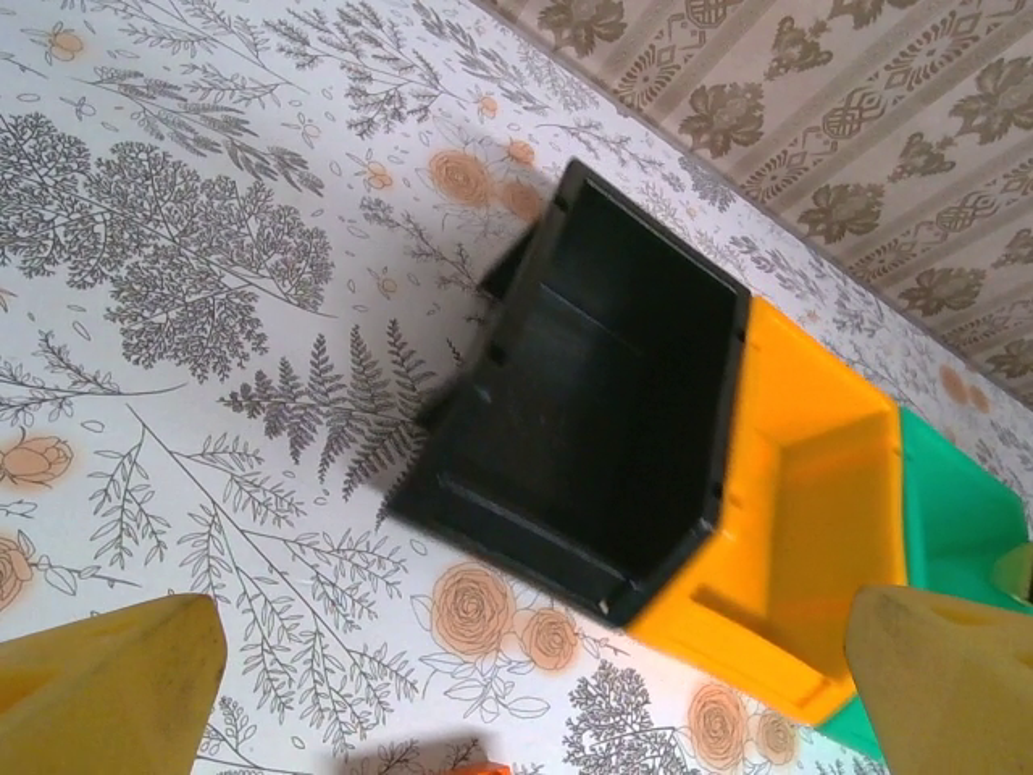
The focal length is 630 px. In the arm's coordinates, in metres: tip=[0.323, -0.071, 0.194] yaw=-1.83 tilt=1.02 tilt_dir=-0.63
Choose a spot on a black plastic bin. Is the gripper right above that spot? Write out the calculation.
Black plastic bin: pixel (614, 402)
Spot straight below the gripper: (286, 670)
Gap right in the picture ~ 0.156 m
Gap up in the picture ~ 0.141 m
Picture right, in the arm's axes = (cos(yaw), sin(yaw)) = (cos(-1.83), sin(-1.83)) = (-0.256, -0.967)
Picture up, in the arm's axes = (-sin(yaw), cos(yaw)) = (0.967, -0.256)
Move = gap right * picture right + gap up * picture up = 0.156 * (-0.256, -0.967) + 0.141 * (0.967, -0.256) = (0.096, -0.187) m
Goal = tip + move = (0.323, -0.071) + (0.096, -0.187) = (0.419, -0.258) m
Distance to move = sqrt(0.096**2 + (-0.187)**2) = 0.210 m
Lined up (within 0.02 m)? 0.210 >= 0.02, so no
